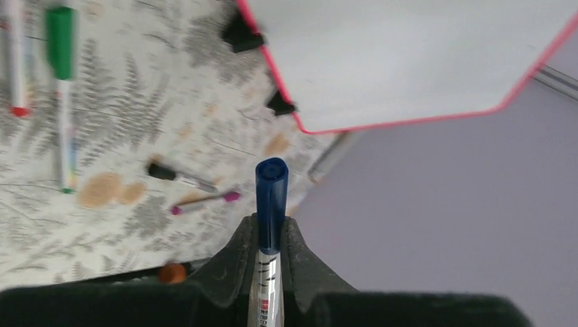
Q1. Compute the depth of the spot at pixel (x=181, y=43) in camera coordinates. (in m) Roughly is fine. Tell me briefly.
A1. About 0.28 m.

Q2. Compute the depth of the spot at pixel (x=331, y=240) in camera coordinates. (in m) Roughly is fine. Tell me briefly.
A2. About 0.91 m.

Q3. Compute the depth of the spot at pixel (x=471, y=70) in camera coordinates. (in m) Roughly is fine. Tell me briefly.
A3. About 0.39 m.

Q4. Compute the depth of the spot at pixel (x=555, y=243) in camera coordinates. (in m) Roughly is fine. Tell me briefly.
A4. About 0.77 m.

